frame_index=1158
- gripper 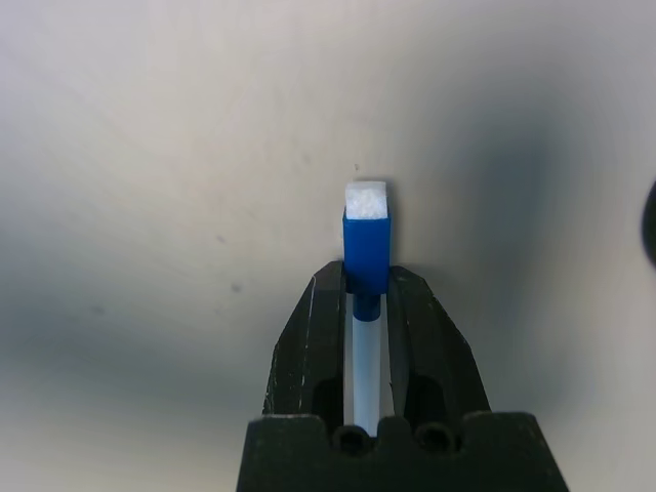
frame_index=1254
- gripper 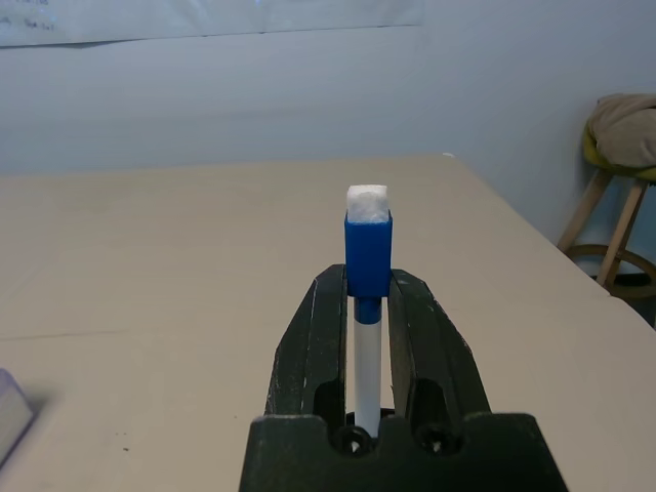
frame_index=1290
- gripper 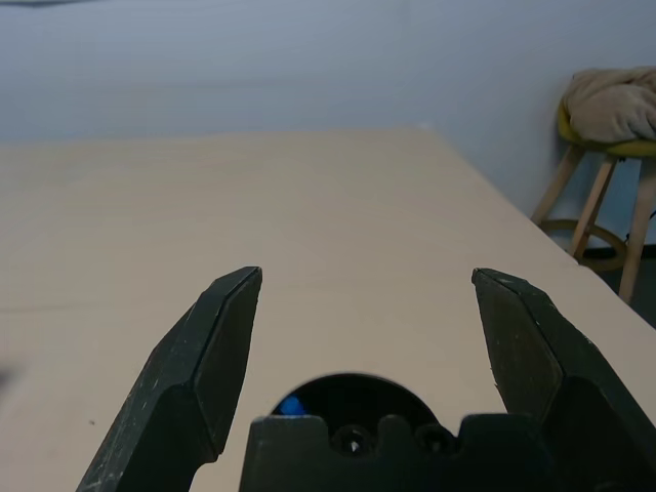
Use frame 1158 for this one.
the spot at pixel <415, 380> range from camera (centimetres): 8.0
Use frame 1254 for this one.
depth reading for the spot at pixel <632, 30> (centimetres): 119.6
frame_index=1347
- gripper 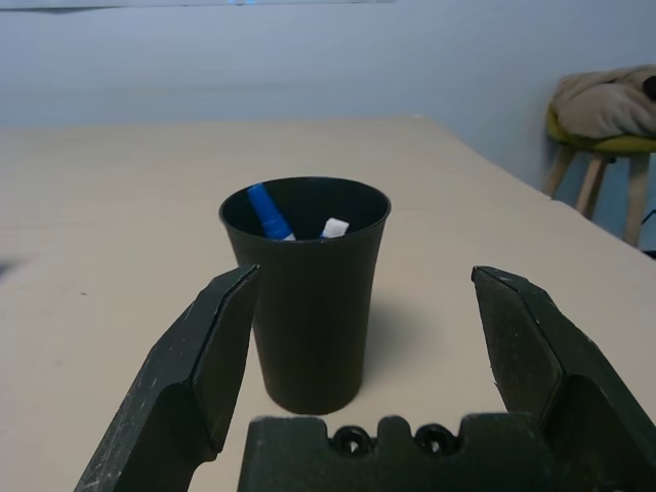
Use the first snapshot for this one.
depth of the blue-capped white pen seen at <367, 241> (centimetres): 11.1
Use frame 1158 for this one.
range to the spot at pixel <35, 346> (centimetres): 14.2
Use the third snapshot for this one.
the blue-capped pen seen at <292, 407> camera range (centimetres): 19.2
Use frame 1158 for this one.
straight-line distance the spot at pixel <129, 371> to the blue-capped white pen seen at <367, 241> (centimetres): 10.1
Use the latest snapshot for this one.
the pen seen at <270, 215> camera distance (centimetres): 21.8
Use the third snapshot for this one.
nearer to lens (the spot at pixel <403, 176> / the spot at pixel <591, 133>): spot at pixel <403, 176>
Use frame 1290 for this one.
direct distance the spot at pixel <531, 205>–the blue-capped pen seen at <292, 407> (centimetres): 164.3
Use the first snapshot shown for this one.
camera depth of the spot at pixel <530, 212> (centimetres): 11.4
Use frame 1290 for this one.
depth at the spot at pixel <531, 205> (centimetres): 159.0
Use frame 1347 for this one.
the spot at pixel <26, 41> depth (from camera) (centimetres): 120.0
